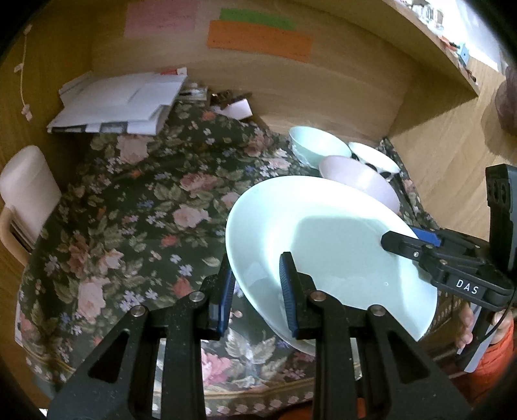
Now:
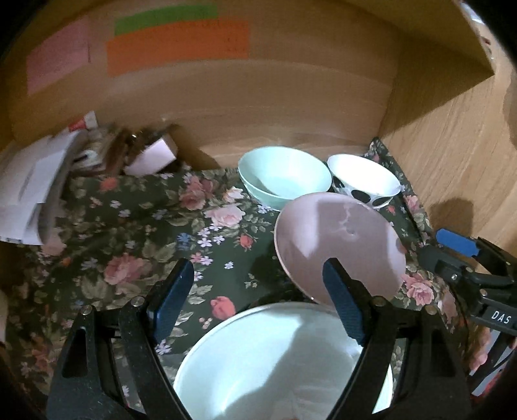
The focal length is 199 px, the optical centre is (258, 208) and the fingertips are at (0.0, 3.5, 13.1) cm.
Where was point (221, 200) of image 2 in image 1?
[272, 155]
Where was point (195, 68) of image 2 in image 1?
[271, 60]
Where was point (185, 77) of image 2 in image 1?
[264, 64]
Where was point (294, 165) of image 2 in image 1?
[325, 142]
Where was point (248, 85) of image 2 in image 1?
[304, 81]
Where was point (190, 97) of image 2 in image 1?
[264, 78]
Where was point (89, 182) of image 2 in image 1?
[194, 110]
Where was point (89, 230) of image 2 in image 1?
[176, 146]
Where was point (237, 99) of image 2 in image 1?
[294, 88]
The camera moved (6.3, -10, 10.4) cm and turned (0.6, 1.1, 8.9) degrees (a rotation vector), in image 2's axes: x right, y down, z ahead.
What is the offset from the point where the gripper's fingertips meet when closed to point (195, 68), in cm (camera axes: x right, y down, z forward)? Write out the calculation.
In image 1: (271, 60)
Lens distortion: too large to triangulate
Estimated depth ≈ 21.6 cm
Right of the camera ≈ -8.8 cm
Down from the camera ≈ -19.6 cm
From the fingertips = (right, down, depth) - fingertips = (-8.8, -19.6, 21.6) - (0.0, 3.5, 13.1) = (-8.8, -23.1, 8.5) cm
Between the fingers? no
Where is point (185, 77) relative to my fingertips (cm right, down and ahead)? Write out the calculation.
In image 1: (264, 64)
Lens distortion: too large to triangulate
Estimated depth ≈ 22.1 cm
Right of the camera ≈ -10.3 cm
Down from the camera ≈ -18.6 cm
From the fingertips = (right, down, depth) - fingertips = (-10.3, -18.6, 22.1) - (0.0, 3.5, 13.1) = (-10.3, -22.1, 9.0) cm
Between the fingers? no
